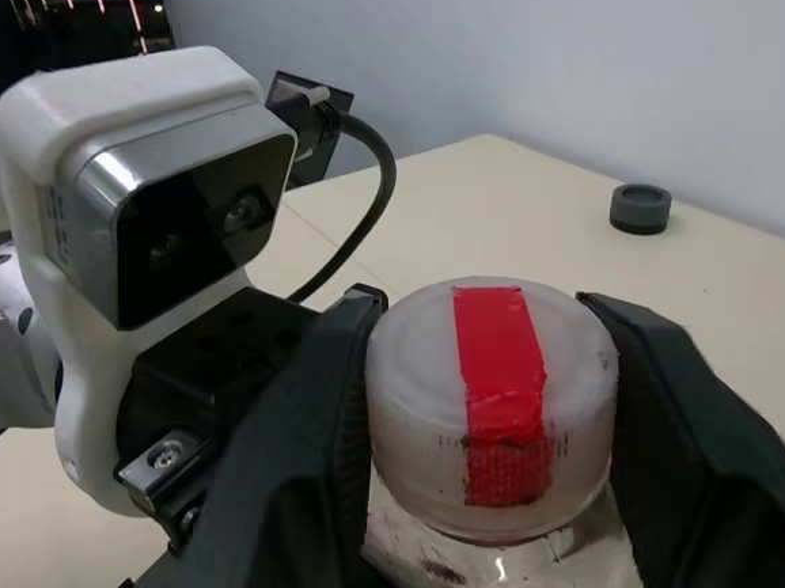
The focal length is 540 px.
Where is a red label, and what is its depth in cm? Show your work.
Pixel: (500, 349)
Endpoints: (496, 288), (510, 505)
Size in pixels = √((510 − 496)² + (505 − 288)²) = 217 px
Real size ≈ 3.2 cm
Depth = focal length × real size / size in pixels = 540 × 3.2 / 217 = 8.0 cm
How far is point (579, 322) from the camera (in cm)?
8.3
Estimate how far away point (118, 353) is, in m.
0.121
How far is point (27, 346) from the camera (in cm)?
13.9
